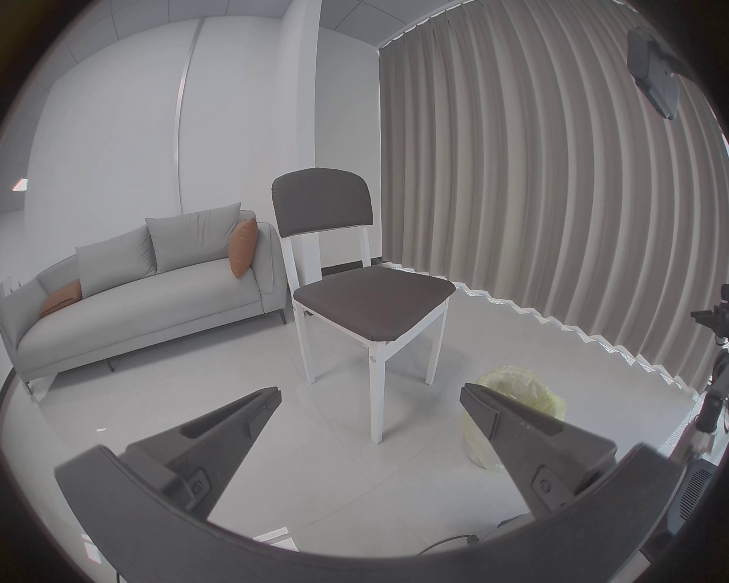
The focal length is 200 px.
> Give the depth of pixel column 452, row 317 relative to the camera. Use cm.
120.6
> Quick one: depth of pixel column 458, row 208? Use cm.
149.2
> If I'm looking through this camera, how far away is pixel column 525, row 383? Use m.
0.447
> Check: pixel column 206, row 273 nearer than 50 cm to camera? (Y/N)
N
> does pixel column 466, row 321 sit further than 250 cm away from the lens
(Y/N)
N
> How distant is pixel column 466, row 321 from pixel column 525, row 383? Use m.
0.728
